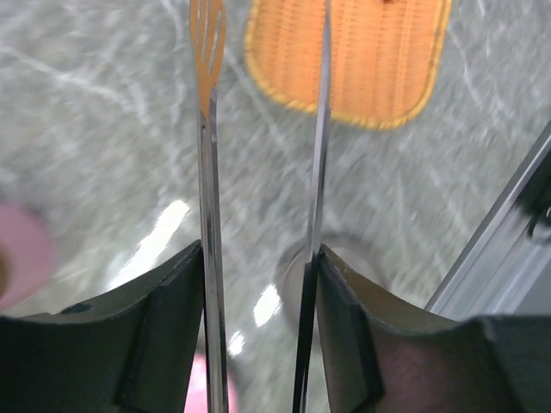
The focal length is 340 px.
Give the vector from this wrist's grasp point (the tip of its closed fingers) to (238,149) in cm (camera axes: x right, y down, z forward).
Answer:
(-3.1, -7.9, 20.1)

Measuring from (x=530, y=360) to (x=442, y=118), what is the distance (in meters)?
0.398

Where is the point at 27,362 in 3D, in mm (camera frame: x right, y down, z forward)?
(-34, 21, 46)

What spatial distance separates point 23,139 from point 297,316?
1.079 feet

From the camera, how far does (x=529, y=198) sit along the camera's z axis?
1.279ft

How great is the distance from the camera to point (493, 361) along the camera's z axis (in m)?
0.032

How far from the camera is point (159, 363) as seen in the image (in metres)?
0.087

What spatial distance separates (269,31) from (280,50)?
0.068ft

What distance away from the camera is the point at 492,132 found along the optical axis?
15.09 inches

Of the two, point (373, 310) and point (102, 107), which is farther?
point (102, 107)

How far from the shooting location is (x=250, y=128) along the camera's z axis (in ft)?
1.151

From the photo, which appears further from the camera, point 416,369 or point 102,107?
point 102,107

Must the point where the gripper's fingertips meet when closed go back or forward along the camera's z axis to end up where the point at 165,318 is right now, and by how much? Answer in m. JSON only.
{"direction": "back", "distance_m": 0.058}

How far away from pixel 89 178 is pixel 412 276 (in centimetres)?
36.1

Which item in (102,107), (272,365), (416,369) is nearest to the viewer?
(416,369)

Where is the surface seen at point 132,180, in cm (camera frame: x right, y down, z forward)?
(-14.4, -2.9, 34.0)

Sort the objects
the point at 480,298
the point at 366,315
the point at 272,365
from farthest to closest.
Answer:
the point at 480,298 > the point at 272,365 > the point at 366,315

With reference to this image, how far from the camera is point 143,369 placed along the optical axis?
0.077 m

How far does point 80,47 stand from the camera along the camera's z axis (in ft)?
1.078

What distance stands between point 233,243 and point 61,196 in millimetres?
177

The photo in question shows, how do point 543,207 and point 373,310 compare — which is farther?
point 543,207

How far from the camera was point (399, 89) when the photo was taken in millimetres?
352

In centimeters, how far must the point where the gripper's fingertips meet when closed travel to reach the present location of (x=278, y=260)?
21.5

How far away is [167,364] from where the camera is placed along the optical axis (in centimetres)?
9.4

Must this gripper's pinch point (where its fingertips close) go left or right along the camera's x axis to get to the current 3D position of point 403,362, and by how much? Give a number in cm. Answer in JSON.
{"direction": "right", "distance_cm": 2.5}

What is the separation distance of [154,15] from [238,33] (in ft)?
0.280

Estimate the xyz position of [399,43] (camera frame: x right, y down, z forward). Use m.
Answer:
(0.133, -0.175, 0.353)
